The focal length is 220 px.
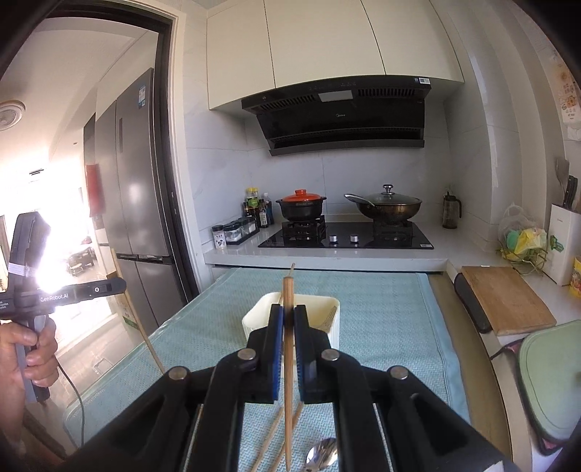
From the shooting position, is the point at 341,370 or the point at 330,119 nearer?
the point at 341,370

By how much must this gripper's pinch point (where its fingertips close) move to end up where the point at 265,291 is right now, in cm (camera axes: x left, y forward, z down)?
(7.2, 59.3, 9.3)

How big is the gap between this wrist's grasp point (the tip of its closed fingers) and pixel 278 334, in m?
0.032

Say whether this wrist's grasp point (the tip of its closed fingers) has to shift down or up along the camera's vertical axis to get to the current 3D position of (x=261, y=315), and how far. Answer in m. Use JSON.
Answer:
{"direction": "down", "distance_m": 0.090}

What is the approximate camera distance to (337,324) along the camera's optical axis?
37.1cm

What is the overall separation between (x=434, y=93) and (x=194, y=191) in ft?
4.235

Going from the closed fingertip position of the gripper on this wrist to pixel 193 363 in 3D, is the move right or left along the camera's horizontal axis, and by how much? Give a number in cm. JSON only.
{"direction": "left", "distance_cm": 21.4}

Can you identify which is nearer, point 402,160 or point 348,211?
point 402,160

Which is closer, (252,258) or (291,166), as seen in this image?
(252,258)

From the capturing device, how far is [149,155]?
85.0 centimetres

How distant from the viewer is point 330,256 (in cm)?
79.1

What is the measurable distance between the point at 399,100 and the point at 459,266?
2.595 ft

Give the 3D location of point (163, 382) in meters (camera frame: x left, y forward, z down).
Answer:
(0.045, 0.061, 0.047)

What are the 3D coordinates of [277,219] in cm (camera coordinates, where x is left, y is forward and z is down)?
(6.2, 141.7, -20.3)

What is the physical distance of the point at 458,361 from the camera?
311mm

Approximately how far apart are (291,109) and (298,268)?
0.790 metres

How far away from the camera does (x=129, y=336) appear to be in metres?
1.582

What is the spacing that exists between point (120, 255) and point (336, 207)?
148.6 cm

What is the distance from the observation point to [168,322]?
1.907ft

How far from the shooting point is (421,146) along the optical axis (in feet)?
3.015

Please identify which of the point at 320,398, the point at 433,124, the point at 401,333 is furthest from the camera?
the point at 433,124

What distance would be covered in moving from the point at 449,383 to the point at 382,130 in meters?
1.106

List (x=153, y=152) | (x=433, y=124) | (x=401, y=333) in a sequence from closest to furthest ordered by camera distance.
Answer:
(x=401, y=333) → (x=153, y=152) → (x=433, y=124)

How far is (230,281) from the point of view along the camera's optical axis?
0.818 metres

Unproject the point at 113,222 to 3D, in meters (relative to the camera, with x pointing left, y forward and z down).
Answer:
(1.166, 1.162, -0.195)

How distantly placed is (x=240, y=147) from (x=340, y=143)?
60.6 centimetres

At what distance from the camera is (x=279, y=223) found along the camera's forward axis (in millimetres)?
1384
